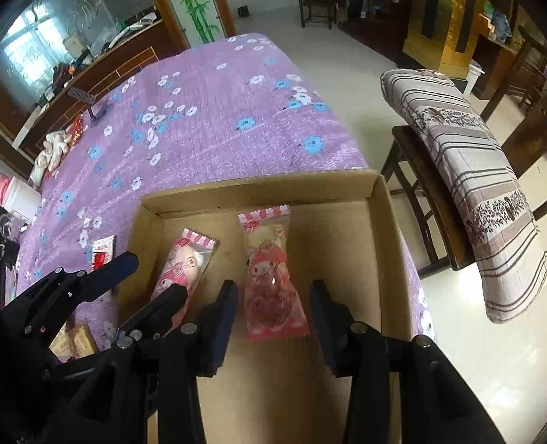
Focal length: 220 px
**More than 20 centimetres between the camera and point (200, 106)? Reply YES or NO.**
YES

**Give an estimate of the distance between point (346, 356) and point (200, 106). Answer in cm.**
33.4 centimetres

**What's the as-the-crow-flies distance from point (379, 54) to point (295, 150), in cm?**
233.5 centimetres

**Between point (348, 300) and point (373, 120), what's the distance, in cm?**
133.8 centimetres

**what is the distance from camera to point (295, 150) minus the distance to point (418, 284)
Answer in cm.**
6.3 centimetres

